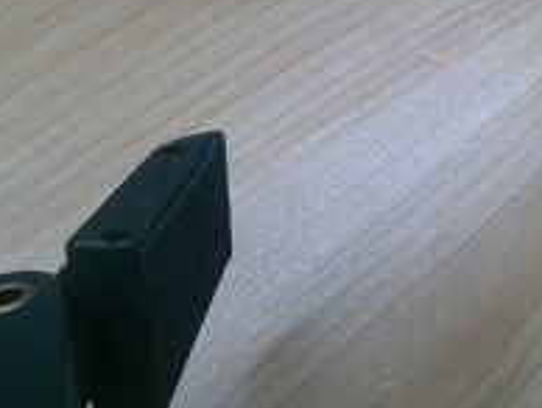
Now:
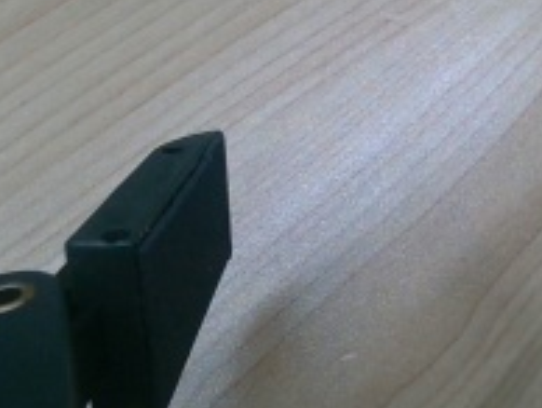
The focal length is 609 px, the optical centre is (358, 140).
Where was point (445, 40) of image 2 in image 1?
[480, 79]
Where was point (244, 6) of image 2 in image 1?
[287, 40]
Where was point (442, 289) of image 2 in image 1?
[477, 322]
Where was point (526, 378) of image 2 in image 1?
out of view
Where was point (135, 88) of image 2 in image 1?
[183, 115]
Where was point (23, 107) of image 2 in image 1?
[76, 130]
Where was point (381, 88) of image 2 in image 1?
[418, 124]
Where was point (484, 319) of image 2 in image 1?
[518, 353]
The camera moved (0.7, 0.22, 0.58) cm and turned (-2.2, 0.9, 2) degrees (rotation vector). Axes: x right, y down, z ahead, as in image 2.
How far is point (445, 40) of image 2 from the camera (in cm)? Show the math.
In image 1: (480, 79)
Lens distortion: small
Corrected for the turn = (480, 79) rotated by (2.2, -0.9, -2) degrees = (468, 51)
Parallax in x = 468 - 445 = 23 px
Pixels from centre = 468 - 358 = 110 px
Depth = (focal length · move right - pixels from centre · move ahead) / parallax = (609 · 0.7 - 110 · 0.58) / 23 = (426.3 - 63.8) / 23 = 362.5 / 23 = 15.8 cm
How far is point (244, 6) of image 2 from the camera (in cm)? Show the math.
In image 1: (287, 40)
Lens distortion: small
Corrected for the turn = (287, 40) rotated by (2.2, -0.9, -2) degrees = (273, 18)
Parallax in x = 273 - 244 = 29 px
Pixels from centre = 273 - 358 = -85 px
Depth = (focal length · move right - pixels from centre · move ahead) / parallax = (609 · 0.7 - (-85) · 0.58) / 29 = (426.3 - (-49.3)) / 29 = 475.6 / 29 = 16.4 cm
